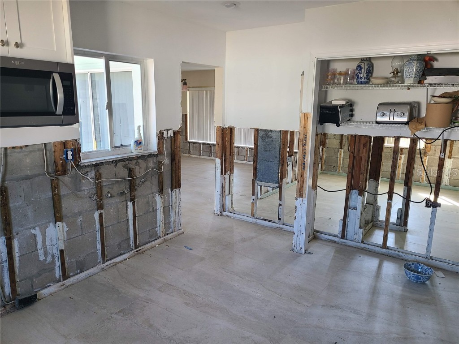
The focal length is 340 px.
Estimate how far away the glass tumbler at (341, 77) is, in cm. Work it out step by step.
Opposite edges: (341, 71), (341, 85)
True size ≈ 14.3 cm
Apparent size = 85 - 71 = 14 px
Distance = focal length · true size / apparent size = 340 · 14.3 / 14 = 347.3 cm
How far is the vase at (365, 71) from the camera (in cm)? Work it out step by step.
Opposite edges: (366, 57), (363, 84)
True size ≈ 26.8 cm
Apparent size = √((366 - 363)² + (84 - 57)²) = 27 px
Distance = focal length · true size / apparent size = 340 · 26.8 / 27 = 337.5 cm
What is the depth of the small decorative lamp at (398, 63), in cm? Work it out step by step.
Opposite edges: (400, 55), (400, 73)
True size ≈ 16.3 cm
Apparent size = 73 - 55 = 18 px
Distance = focal length · true size / apparent size = 340 · 16.3 / 18 = 307.9 cm
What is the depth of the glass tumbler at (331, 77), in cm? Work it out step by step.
Opposite edges: (332, 68), (329, 85)
True size ≈ 17.9 cm
Apparent size = √((332 - 329)² + (85 - 68)²) = 17 px
Distance = focal length · true size / apparent size = 340 · 17.9 / 17 = 358.0 cm
